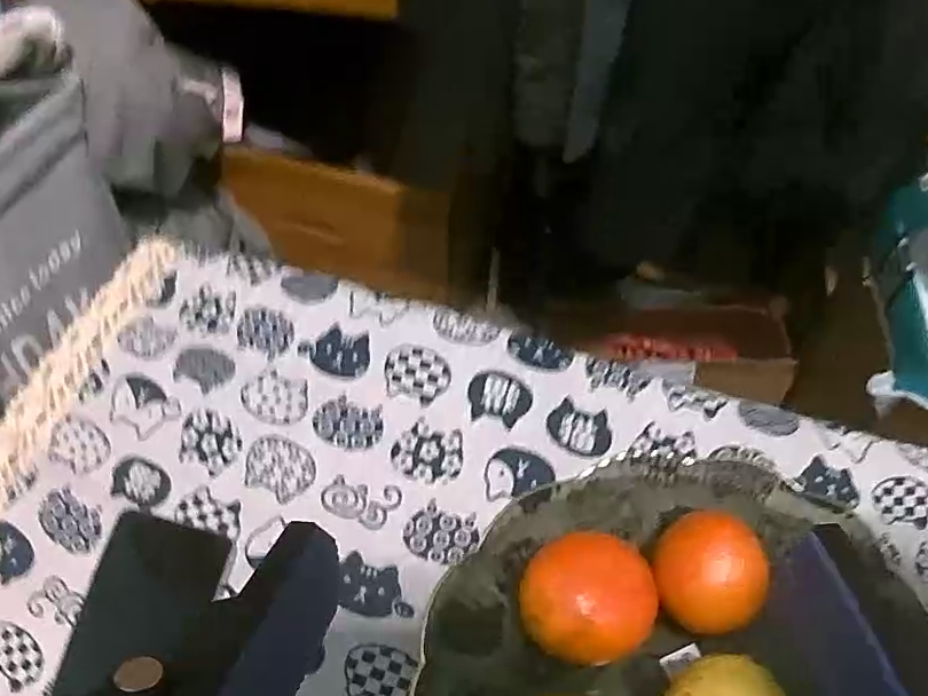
Going straight to the small orange near [588, 590] from the dark phone, does the wrist move toward the image's left or right side?

Right.

Which way does the small orange near [588, 590] slide in the picture if it's pulled away from the dark phone, left or right?

Right.

